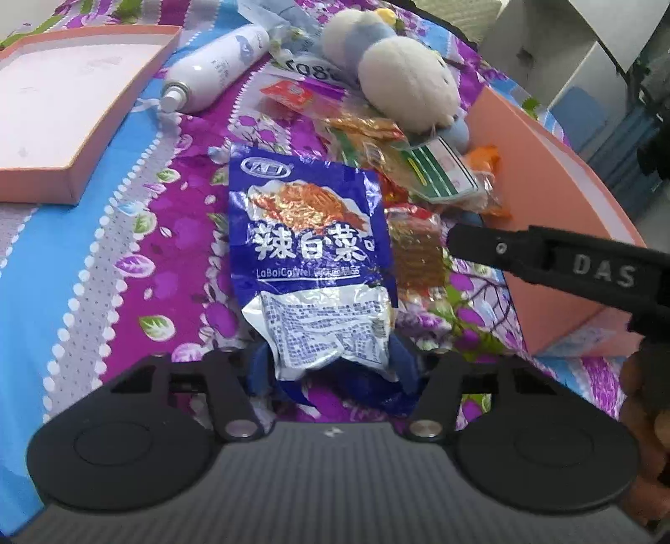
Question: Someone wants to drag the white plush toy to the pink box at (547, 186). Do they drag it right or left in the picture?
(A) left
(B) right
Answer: (B)

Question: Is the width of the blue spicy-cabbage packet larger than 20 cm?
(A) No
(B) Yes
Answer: (A)

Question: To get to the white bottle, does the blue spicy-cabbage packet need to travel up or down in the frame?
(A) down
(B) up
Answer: (B)

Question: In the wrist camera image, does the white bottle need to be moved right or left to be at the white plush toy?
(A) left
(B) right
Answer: (B)

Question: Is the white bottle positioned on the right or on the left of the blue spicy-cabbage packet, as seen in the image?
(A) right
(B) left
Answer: (B)

